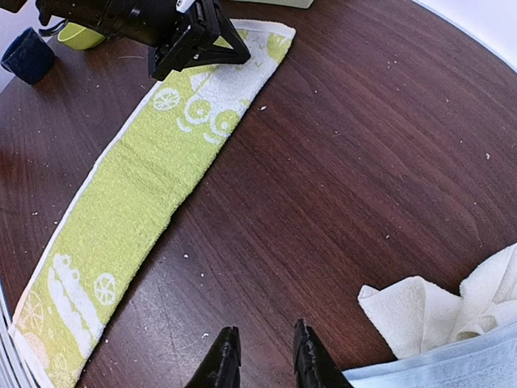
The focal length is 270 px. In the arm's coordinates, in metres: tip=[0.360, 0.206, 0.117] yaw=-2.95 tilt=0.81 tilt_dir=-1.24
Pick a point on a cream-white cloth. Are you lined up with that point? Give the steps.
Cream-white cloth: at (418, 317)
Where the gripper would land, going straight down: (287, 319)
Gap right in the image: about 0.095 m
Gap up in the image: about -0.007 m
Image right, in the arm's axes = (cos(yaw), sin(yaw)) = (cos(-2.95), sin(-2.95)) = (-0.982, -0.190)
Image up, in the arm's axes = (-sin(yaw), cos(yaw)) = (0.190, -0.982)
Move = gap right * image right + gap up * image up = 0.095 * (-0.982, -0.190) + (-0.007) * (0.190, -0.982) = (-0.095, -0.011) m
Target = tip + move = (0.360, 0.206) + (-0.095, -0.011) = (0.265, 0.195) m
Length of the move = sqrt((-0.095)^2 + (-0.011)^2) = 0.096 m
Lined up (within 0.02 m)? 0.096 >= 0.02, so no
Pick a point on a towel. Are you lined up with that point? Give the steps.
Towel: at (166, 145)
Where the gripper would land, going straight down: (287, 319)
Gap right in the image: about -0.111 m
Gap up in the image: about 0.155 m
Image right, in the arm's axes = (cos(yaw), sin(yaw)) = (cos(-2.95), sin(-2.95)) = (-0.982, -0.190)
Image up, in the arm's axes = (-sin(yaw), cos(yaw)) = (0.190, -0.982)
Move = gap right * image right + gap up * image up = -0.111 * (-0.982, -0.190) + 0.155 * (0.190, -0.982) = (0.138, -0.131) m
Target = tip + move = (0.360, 0.206) + (0.138, -0.131) = (0.498, 0.075) m
Length of the move = sqrt(0.138^2 + (-0.131)^2) = 0.190 m
Lined up (within 0.02 m)? 0.190 >= 0.02, so no
